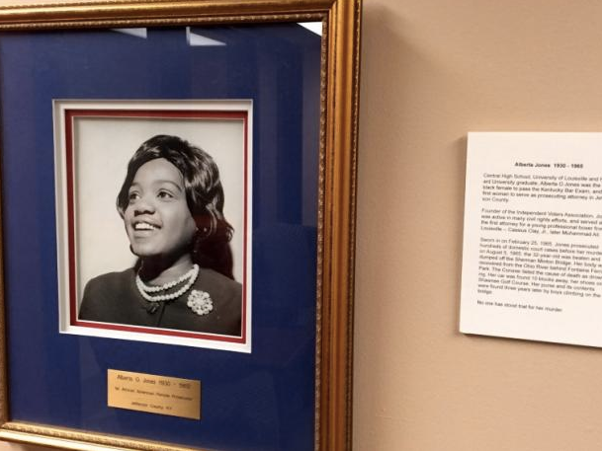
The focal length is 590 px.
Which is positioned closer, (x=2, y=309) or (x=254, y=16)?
(x=254, y=16)

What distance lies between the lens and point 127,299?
529mm

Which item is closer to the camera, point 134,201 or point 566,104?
point 566,104

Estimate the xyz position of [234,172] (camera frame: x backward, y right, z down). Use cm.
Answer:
(-49, -5, -4)

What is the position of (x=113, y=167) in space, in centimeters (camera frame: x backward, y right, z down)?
(-52, -16, -5)

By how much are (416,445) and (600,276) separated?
20cm

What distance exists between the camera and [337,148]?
1.47ft

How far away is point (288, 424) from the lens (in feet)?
1.62

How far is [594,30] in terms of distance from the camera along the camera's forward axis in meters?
0.43

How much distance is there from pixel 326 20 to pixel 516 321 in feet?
0.89

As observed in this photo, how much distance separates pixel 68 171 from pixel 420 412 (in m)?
0.37

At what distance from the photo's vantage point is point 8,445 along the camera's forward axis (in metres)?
0.59

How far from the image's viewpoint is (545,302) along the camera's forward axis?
1.48 ft

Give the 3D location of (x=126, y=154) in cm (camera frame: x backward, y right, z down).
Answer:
(-51, -15, -6)

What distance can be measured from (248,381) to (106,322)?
0.14m

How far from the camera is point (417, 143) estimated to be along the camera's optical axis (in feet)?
1.53

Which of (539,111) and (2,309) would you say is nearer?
(539,111)

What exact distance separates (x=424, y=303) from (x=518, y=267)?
0.25 ft

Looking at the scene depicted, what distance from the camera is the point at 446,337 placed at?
1.56 ft

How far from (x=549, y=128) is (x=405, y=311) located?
179mm

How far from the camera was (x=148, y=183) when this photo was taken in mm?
509
